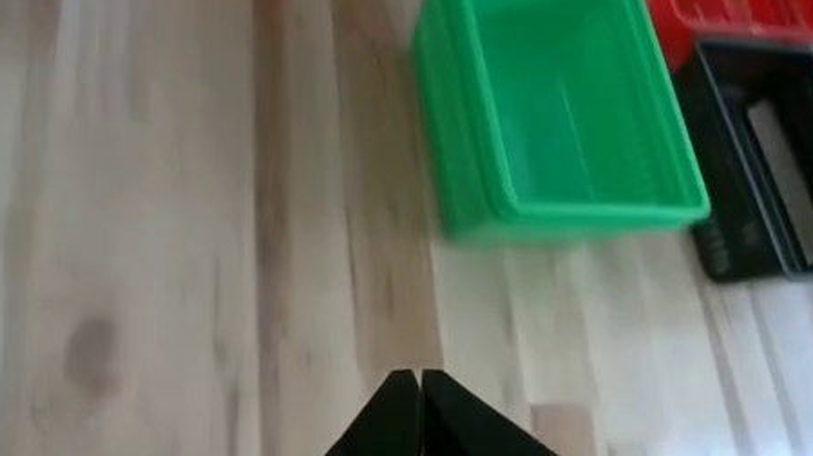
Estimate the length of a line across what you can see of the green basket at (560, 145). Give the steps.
Actual size ≈ 12.1 cm
Edges: (424, 111), (671, 87)
Size in the image = √((671 − 424)² + (111 − 87)²) = 248 px
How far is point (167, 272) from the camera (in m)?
0.247
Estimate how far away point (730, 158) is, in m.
0.328
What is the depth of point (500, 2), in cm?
31.2
